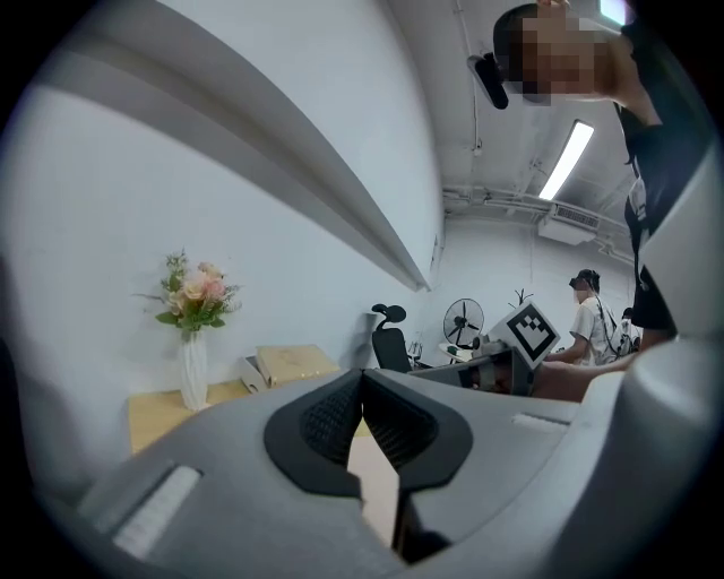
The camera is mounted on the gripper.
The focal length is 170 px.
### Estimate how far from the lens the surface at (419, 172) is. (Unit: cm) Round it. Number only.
120

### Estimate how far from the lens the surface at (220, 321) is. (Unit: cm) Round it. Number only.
33

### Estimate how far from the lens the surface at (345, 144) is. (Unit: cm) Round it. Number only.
44

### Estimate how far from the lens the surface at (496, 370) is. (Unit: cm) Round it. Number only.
15

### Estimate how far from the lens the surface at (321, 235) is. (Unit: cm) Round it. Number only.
68

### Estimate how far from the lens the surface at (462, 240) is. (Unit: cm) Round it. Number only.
308

